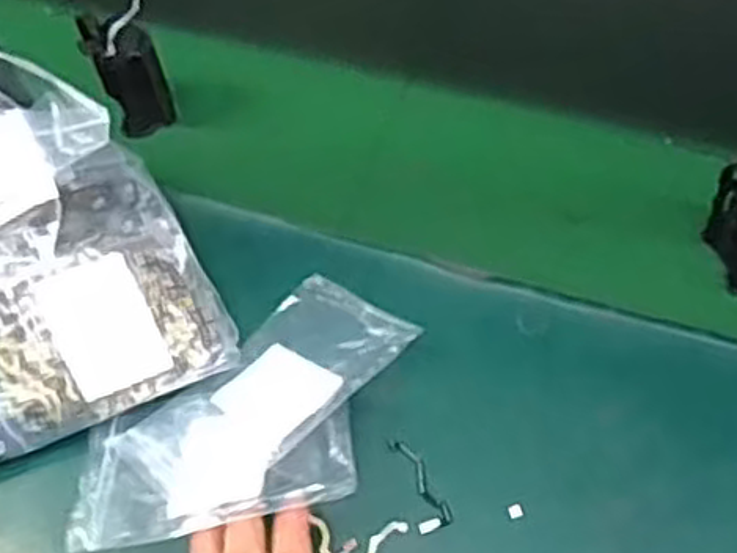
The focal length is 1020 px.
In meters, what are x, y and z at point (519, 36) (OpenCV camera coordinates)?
(0.114, -0.179, 0.775)

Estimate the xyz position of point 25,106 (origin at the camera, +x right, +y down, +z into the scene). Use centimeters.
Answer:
(-17.6, -8.7, 55.5)

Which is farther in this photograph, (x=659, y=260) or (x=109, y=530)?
(x=659, y=260)

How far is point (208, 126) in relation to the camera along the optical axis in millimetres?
700

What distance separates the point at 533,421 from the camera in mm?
545

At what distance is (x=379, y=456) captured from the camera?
54.7 cm

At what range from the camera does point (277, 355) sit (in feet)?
1.915

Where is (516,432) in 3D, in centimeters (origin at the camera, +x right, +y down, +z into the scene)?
(8.0, 8.4, 54.3)

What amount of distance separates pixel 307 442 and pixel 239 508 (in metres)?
0.049

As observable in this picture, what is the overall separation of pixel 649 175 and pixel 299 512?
11.42 inches

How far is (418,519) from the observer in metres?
0.524

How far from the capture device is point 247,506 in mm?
510

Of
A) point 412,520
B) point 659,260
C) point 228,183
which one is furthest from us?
point 228,183

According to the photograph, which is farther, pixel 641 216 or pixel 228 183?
pixel 228 183

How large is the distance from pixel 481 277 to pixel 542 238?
4.8 cm

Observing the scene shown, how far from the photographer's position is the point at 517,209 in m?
0.623

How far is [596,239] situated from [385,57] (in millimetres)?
310

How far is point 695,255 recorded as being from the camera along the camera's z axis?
586mm

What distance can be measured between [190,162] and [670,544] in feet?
1.260

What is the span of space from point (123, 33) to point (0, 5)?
9.2cm

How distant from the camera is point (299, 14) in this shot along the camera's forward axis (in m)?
0.859

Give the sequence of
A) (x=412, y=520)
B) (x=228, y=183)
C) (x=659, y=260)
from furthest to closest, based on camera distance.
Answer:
(x=228, y=183) > (x=659, y=260) > (x=412, y=520)
